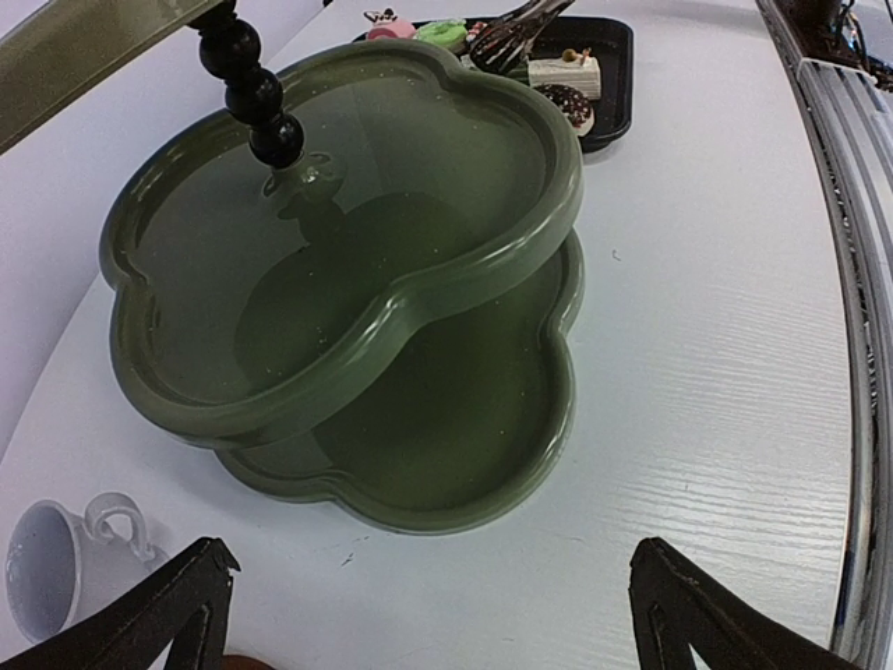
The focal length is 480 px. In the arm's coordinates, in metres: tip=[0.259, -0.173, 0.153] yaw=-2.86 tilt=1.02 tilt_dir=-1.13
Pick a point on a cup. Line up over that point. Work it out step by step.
Cup: at (57, 552)
Where the gripper would land: (509, 583)
Gap right in the picture ≈ -0.271 m
Gap up in the picture ≈ -0.013 m, after correcting for the viewing angle (in raw pixels, the point is above the landing spot)
Picture right, in the arm's axes = (cos(yaw), sin(yaw)) = (cos(-2.86), sin(-2.86)) = (-0.961, -0.278)
Picture up, in the arm's axes = (-sin(yaw), cos(yaw)) = (0.278, -0.961)
Move = gap right * picture right + gap up * picture up = -0.271 * (-0.961, -0.278) + (-0.013) * (0.278, -0.961) = (0.257, 0.088) m
Target = tip + move = (0.259, -0.173) + (0.257, 0.088) = (0.516, -0.085) m
Distance to move = sqrt(0.257^2 + 0.088^2) = 0.272 m
Lined up already (within 0.02 m)? 0.272 >= 0.02, so no
